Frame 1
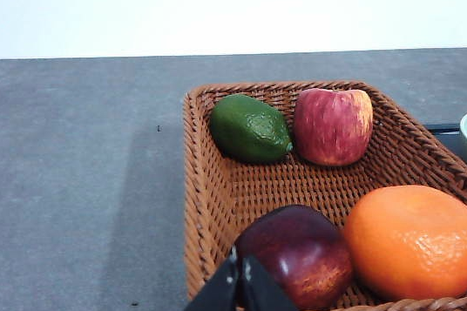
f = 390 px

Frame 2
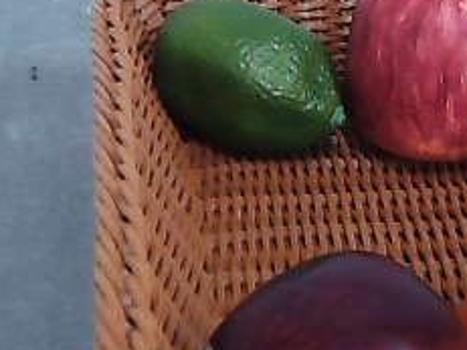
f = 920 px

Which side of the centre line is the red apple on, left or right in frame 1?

right

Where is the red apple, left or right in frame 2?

right

